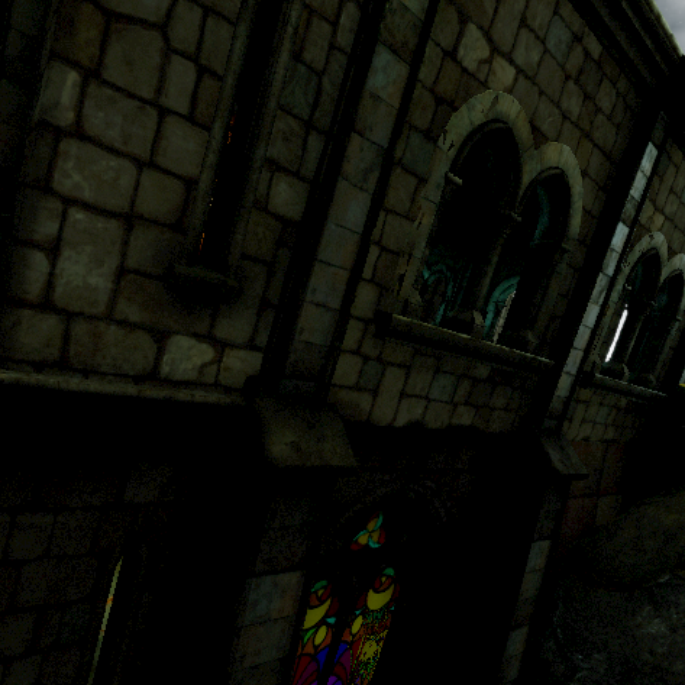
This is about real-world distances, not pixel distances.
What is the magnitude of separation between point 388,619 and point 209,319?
16.3 ft

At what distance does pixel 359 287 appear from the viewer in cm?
363

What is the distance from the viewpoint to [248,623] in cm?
324

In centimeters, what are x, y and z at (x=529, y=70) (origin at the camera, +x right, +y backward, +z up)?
(157, -420, 231)

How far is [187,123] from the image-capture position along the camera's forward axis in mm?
2691

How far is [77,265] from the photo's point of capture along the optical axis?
2.49 metres

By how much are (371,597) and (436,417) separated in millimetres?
7715

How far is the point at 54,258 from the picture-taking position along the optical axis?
2.42 m

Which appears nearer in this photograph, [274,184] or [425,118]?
[274,184]

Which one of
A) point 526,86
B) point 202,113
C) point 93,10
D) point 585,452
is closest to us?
point 93,10

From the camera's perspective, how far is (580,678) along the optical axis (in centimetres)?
589

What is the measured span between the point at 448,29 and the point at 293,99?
1374 millimetres

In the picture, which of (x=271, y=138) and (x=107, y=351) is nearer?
(x=107, y=351)

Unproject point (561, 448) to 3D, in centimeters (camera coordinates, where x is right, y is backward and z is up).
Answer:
(258, -572, -128)

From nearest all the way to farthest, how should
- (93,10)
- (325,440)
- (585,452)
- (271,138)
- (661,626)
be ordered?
(93,10) → (271,138) → (325,440) → (661,626) → (585,452)

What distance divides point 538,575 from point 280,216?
17.3 feet

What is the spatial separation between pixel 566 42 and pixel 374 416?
3740mm

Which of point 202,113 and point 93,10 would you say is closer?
point 93,10

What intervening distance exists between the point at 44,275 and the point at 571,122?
4.82 metres

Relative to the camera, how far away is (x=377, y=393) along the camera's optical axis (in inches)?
159

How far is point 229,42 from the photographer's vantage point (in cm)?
274

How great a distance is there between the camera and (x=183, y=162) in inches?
107

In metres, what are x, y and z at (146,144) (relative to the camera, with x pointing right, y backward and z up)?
(-1.11, -2.58, 1.11)
